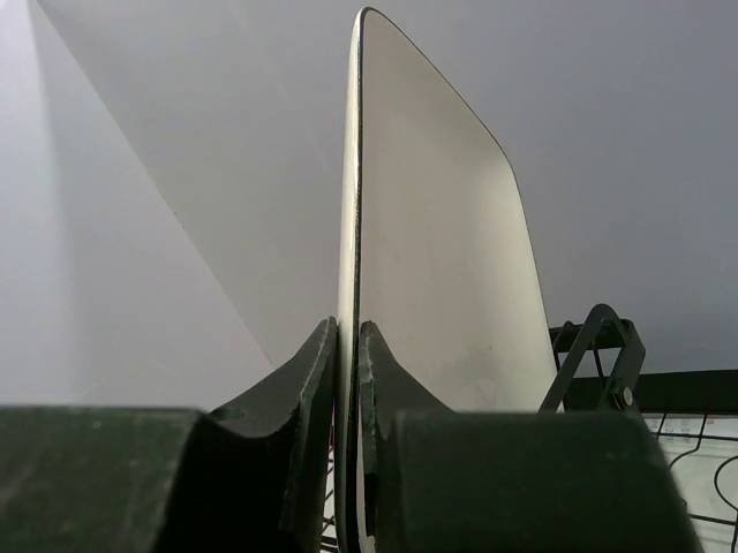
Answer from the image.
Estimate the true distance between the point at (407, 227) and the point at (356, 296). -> 8.2 cm
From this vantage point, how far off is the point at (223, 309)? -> 87.9 cm
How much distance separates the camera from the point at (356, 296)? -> 14.3 cm
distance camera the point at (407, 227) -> 21.5 cm
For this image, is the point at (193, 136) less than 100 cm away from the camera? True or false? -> true
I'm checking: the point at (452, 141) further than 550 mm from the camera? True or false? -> false
